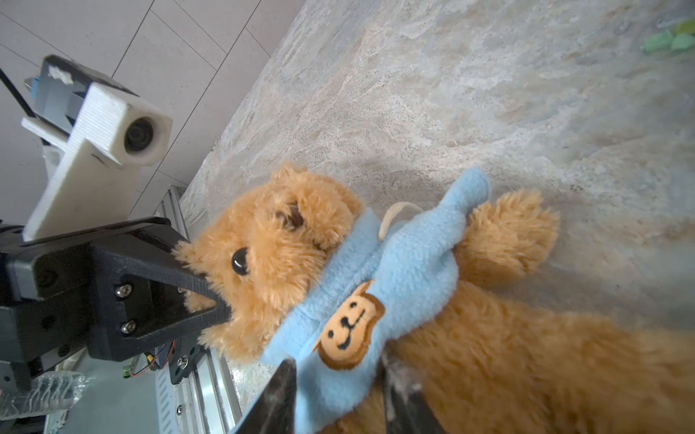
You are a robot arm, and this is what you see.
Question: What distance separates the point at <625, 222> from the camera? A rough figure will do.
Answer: 0.14 metres

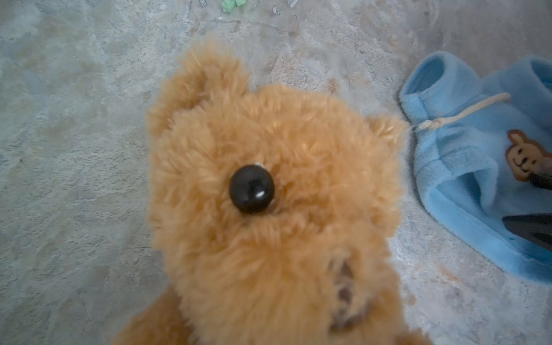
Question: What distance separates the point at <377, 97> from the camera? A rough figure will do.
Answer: 0.18 metres

